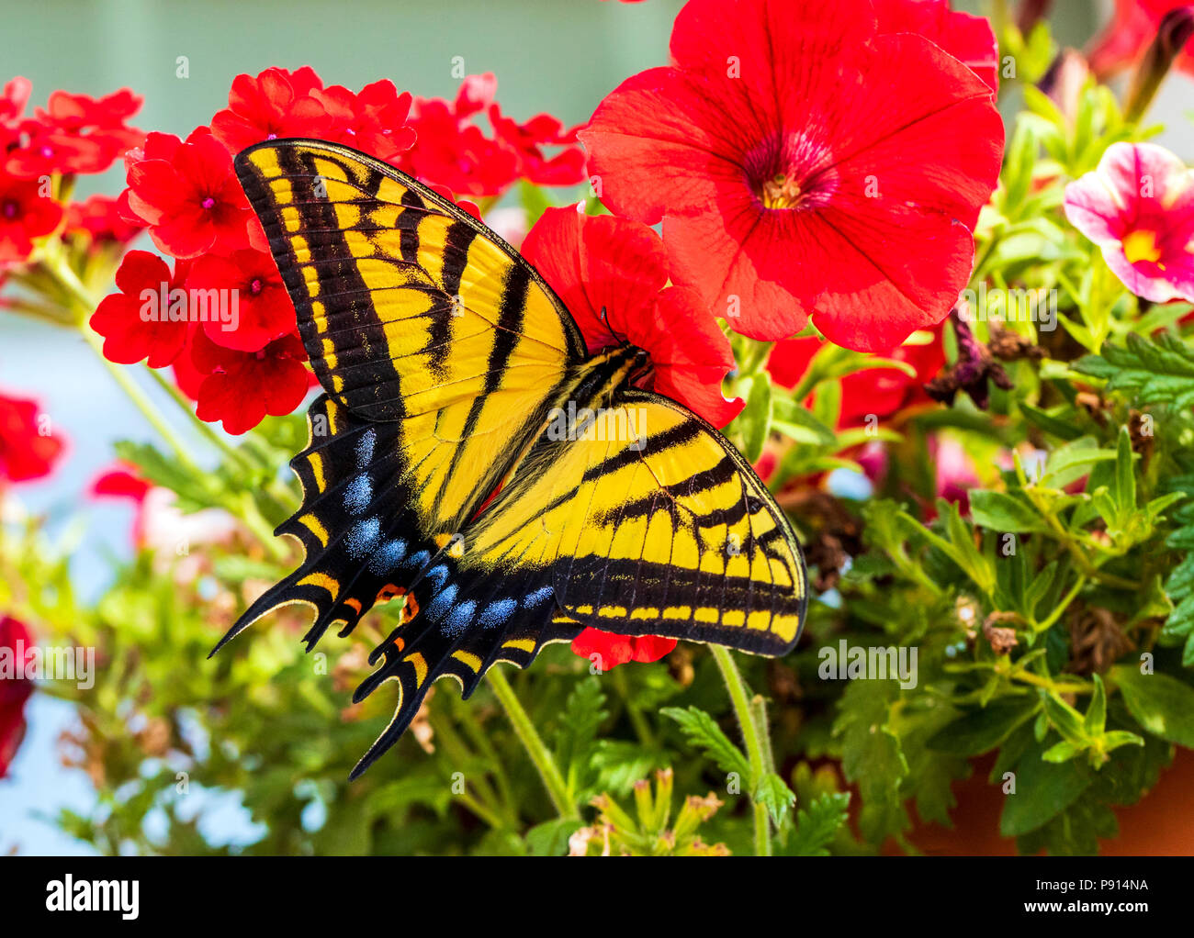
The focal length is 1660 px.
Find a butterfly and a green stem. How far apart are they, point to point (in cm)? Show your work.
Butterfly: pixel (489, 450), depth ≈ 23.7 cm
Green stem: pixel (748, 740), depth ≈ 24.6 cm
Gap across the image ≈ 5.7 cm
Depth gap = 24.6 - 23.7 = 0.9 cm
Distance = √(gap across the image² + depth gap²) = √(5.7² + 0.9²) = 5.8 cm
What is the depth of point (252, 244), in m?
0.226
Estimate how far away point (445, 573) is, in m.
0.235
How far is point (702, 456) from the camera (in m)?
0.222
